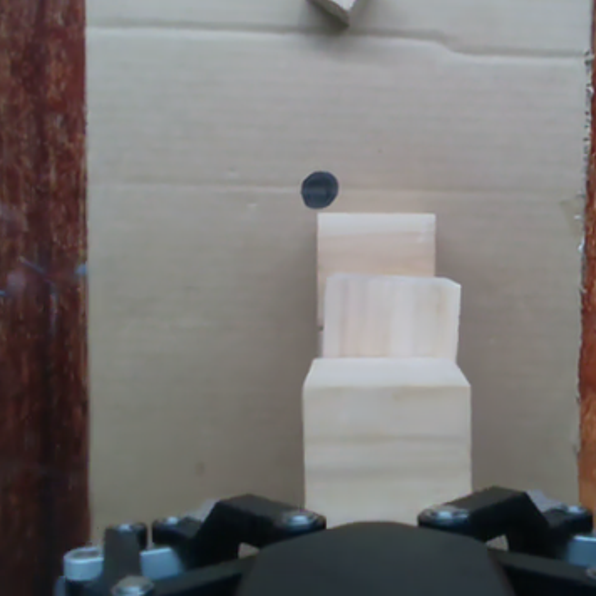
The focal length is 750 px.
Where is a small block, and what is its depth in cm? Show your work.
Location: (389, 312)
Edge pixels: (325, 316), (458, 317)
Span in the image = sqrt((458 - 325)**2 + (317 - 316)**2) = 133 px
Real span ~ 5.7 cm
Distance from the camera = focal length * real span / span in the image = 750 * 5.7 / 133 = 32.1 cm
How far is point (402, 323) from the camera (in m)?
0.327
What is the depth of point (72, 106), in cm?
43.8
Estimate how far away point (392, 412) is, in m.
0.270
